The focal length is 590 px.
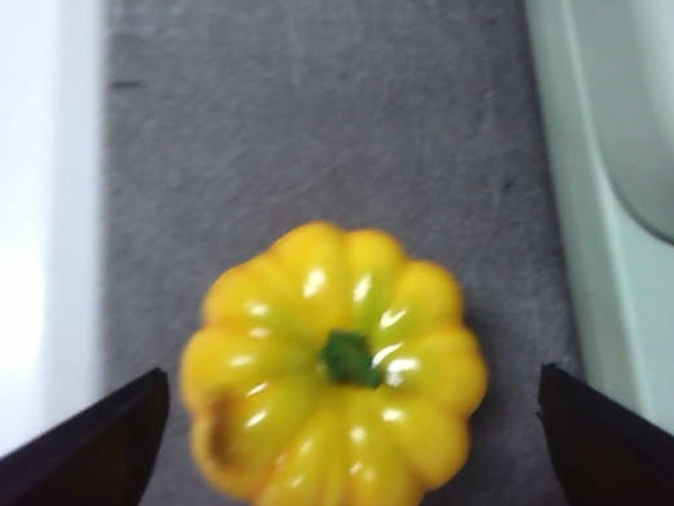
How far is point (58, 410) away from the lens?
0.19m

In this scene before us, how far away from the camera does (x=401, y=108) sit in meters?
0.22

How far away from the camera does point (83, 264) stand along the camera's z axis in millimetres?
199

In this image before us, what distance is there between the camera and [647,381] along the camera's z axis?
146mm

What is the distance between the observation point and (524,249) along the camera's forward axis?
0.21 meters

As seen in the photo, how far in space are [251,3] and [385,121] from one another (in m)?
0.07

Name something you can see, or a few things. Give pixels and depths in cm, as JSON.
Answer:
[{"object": "pumpkin", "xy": [333, 372], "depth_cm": 14.3}]

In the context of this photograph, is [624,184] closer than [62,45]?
Yes

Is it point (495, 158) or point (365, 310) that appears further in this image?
point (495, 158)

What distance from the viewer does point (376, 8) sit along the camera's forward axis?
22.8 cm

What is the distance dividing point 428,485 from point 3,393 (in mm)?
133

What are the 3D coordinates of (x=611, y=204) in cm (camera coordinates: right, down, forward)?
(7.3, -1.3, 15.6)

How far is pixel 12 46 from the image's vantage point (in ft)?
0.71

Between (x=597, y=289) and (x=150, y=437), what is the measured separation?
11.8 centimetres

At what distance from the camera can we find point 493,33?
0.23 m

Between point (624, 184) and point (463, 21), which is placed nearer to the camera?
point (624, 184)

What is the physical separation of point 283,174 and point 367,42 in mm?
62

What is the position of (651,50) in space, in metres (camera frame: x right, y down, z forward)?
(0.073, -0.047, 0.136)
